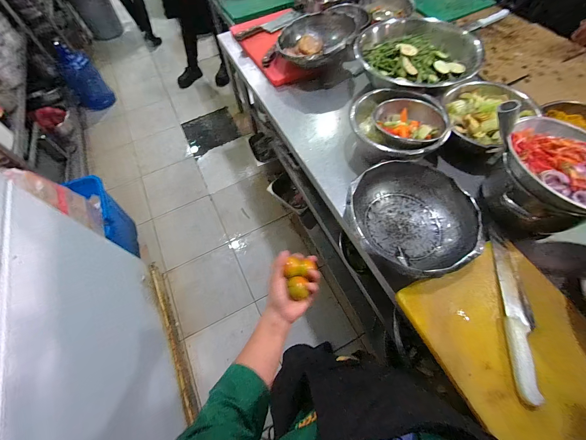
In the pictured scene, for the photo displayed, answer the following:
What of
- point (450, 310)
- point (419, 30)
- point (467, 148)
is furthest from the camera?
point (419, 30)

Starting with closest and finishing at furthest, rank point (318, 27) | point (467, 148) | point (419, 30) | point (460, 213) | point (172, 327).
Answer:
point (460, 213) < point (467, 148) < point (419, 30) < point (318, 27) < point (172, 327)

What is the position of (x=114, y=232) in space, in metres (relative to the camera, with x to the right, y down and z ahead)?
(-0.896, 0.061, 1.278)

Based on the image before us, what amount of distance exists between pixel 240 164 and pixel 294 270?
5.287ft

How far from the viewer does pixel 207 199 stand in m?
1.754

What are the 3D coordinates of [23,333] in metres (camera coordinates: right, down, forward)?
(-0.616, 0.259, 0.583)

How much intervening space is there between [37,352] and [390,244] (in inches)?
34.06

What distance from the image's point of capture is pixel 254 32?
1.059 meters

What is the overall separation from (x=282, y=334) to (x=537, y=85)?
123.0cm

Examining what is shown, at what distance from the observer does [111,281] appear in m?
1.026

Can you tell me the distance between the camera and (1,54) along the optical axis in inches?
58.29

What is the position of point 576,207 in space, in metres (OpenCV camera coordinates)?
(0.541, -0.023, 0.487)

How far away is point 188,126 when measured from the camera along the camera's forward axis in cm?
221.1

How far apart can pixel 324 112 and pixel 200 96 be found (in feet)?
6.431

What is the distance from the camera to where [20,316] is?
59.5 centimetres

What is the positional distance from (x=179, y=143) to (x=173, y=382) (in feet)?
5.653

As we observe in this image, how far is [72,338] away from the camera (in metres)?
0.710

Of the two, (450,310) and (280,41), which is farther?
(280,41)

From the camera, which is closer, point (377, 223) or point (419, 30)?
point (377, 223)

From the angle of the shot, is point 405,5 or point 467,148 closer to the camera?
point 467,148

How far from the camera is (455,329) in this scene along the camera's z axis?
502 millimetres

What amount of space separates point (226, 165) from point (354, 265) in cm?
139.7

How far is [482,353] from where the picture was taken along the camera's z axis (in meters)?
0.485
